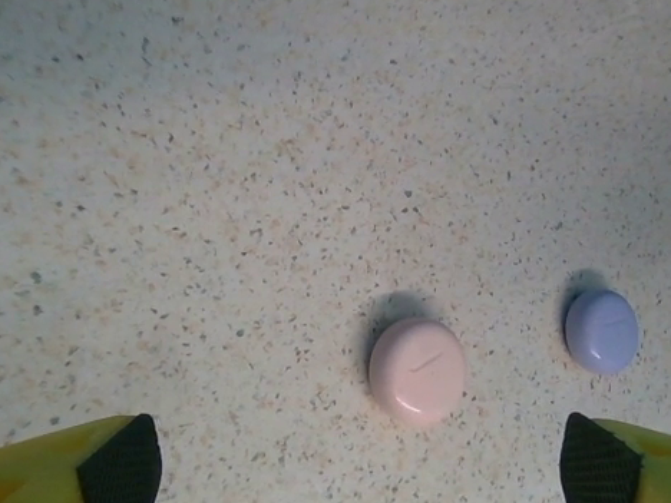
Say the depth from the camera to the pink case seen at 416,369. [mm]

249 mm.

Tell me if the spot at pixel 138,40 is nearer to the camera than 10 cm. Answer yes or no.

No.

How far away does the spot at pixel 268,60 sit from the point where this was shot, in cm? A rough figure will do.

26 cm.

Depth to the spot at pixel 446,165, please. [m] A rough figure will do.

0.30 m.

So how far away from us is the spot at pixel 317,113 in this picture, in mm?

265 mm.

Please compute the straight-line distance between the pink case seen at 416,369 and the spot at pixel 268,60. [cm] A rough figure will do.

16 cm.

